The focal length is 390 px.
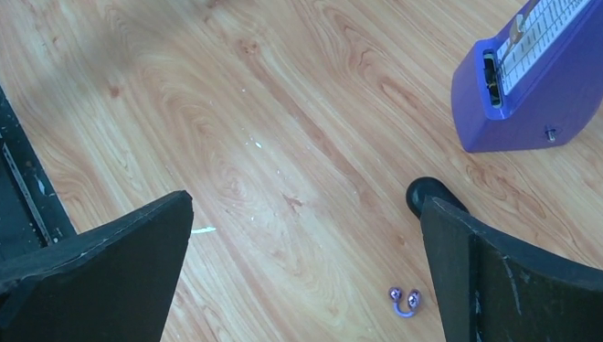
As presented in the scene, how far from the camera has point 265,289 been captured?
0.379 meters

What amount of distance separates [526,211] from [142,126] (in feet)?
1.359

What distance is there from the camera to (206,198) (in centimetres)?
41.7

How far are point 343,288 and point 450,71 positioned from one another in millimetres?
250

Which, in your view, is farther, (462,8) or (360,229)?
(462,8)

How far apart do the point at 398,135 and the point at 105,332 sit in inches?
13.61

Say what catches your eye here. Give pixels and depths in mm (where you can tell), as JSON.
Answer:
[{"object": "purple metronome", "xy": [558, 49], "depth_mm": 245}, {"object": "charging case", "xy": [423, 193]}]

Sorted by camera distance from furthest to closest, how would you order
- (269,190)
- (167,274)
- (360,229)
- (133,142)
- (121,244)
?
(133,142) > (269,190) > (360,229) > (167,274) > (121,244)

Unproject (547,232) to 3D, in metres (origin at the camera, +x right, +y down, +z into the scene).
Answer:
(0.225, 0.056, 0.347)

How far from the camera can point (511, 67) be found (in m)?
0.302

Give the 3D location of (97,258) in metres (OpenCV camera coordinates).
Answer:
(-0.046, 0.020, 0.091)

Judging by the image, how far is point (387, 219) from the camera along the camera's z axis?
377mm

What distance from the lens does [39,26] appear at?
0.531 metres

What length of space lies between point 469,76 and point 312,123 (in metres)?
0.163

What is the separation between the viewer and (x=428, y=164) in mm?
385

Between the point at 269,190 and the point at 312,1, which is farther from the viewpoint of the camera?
the point at 312,1

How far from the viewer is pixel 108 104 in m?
0.474

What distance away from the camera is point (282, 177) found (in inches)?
16.08
